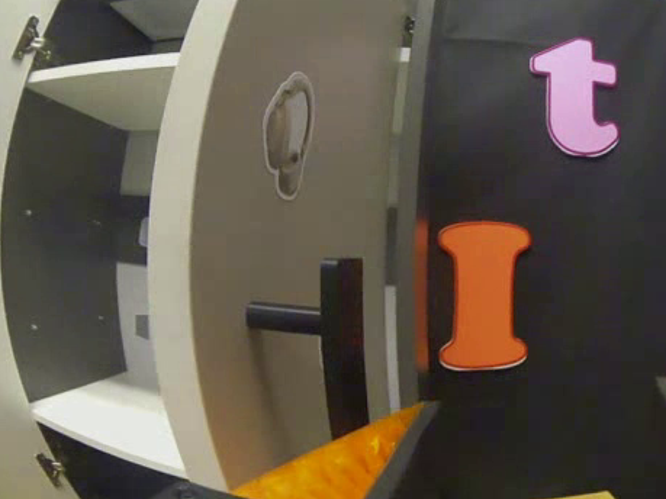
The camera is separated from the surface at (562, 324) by 769 mm.
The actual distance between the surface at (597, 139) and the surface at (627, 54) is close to 256 mm.
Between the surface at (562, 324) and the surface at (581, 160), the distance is 361 mm.
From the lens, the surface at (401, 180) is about 366 mm away.
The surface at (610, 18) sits 761 mm from the camera.
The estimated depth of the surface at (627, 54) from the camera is 749 mm.
